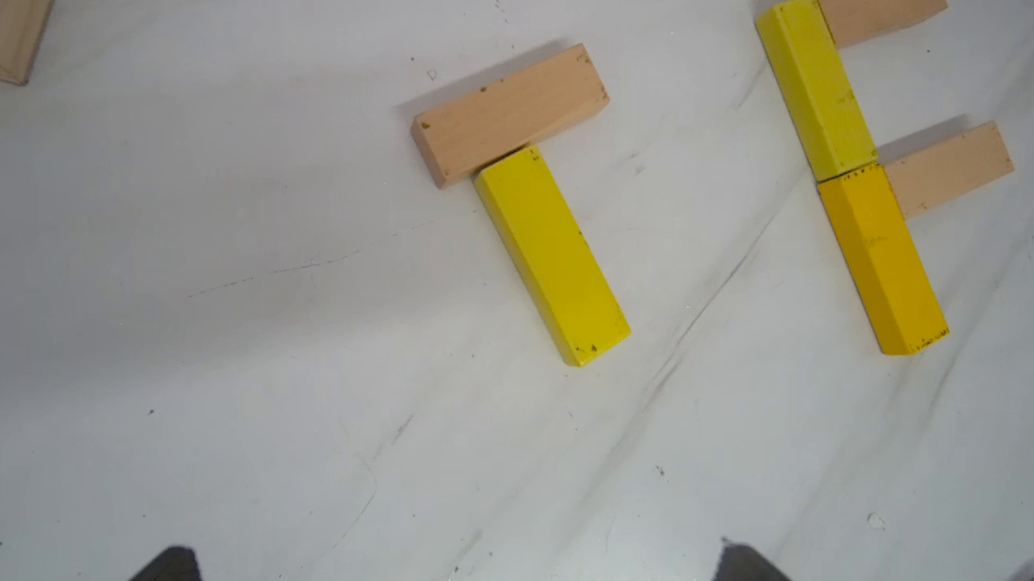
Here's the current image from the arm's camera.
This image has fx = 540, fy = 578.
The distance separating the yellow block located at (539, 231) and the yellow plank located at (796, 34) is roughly 7 in.
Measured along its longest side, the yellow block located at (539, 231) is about 3 in.
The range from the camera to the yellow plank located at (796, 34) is 11 in.
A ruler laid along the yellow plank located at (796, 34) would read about 3 in.
